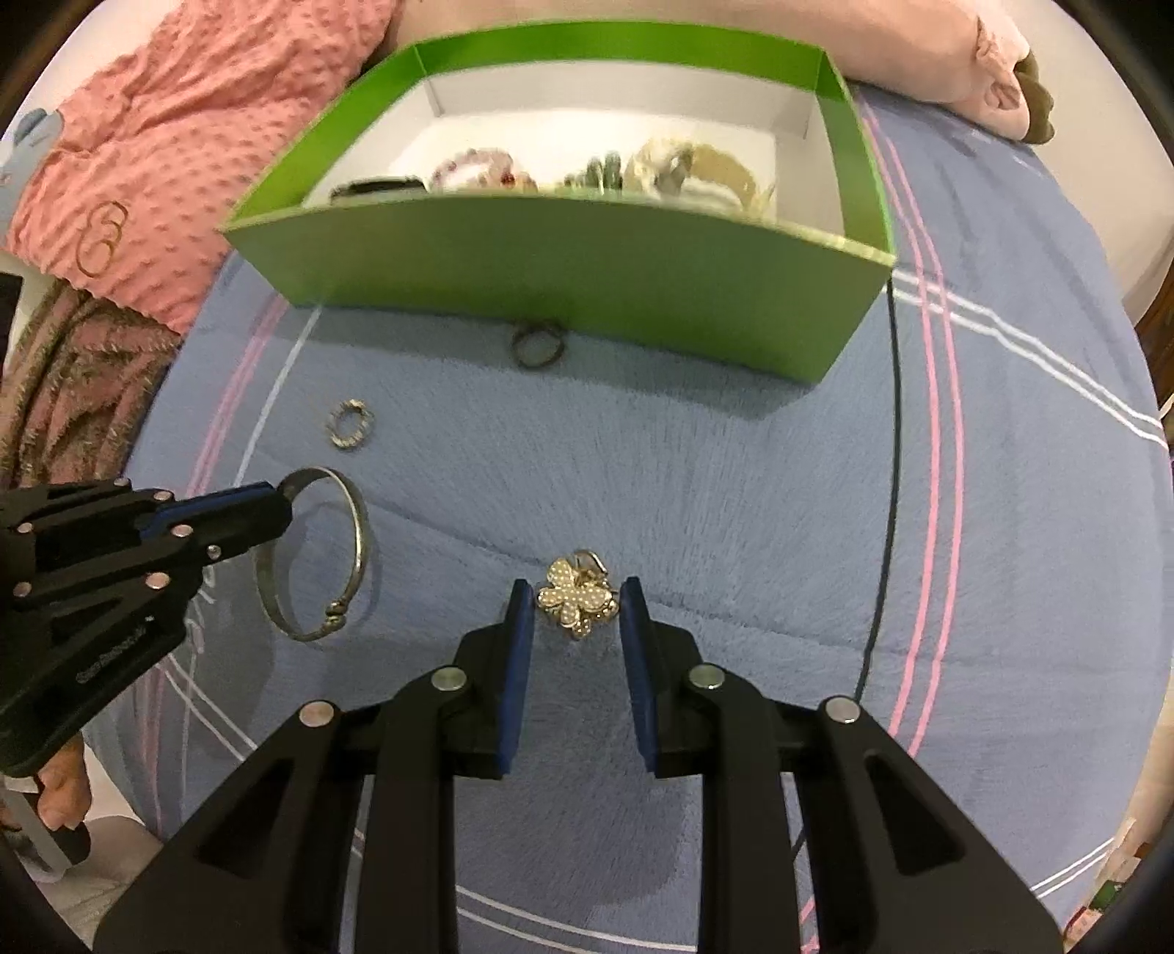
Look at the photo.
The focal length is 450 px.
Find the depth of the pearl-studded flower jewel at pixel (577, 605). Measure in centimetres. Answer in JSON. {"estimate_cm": 11.9}
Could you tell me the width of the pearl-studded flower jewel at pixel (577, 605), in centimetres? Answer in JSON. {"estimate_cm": 2.1}
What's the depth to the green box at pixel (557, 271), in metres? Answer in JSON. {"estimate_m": 0.142}
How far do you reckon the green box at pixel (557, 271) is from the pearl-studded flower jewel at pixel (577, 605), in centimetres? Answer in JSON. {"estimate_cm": 10.7}
